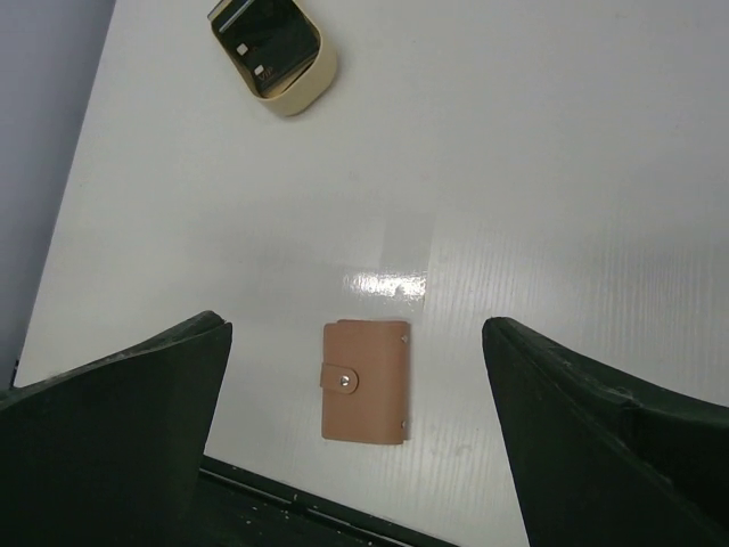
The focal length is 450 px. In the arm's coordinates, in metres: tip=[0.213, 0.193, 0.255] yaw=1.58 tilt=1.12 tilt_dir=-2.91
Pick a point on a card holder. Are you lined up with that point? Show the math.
Card holder: pixel (366, 369)
Spot straight below the gripper: (483, 349)
Offset right in the picture ≈ -0.100 m
Offset up in the picture ≈ -0.018 m
Picture right, in the arm's axes = (cos(yaw), sin(yaw)) = (cos(1.58), sin(1.58)) = (-0.009, 1.000)
Picture up, in the arm's axes = (-sin(yaw), cos(yaw)) = (-1.000, -0.009)
Move = offset right × picture right + offset up × picture up = -0.100 × (-0.009, 1.000) + (-0.018) × (-1.000, -0.009) = (0.019, -0.100) m
New position = tip + move = (0.213, 0.193) + (0.019, -0.100) = (0.232, 0.093) m
Length of the move = √(0.019² + (-0.100)²) = 0.102 m
Lined up (within 0.02 m)? 0.102 ≥ 0.02, so no
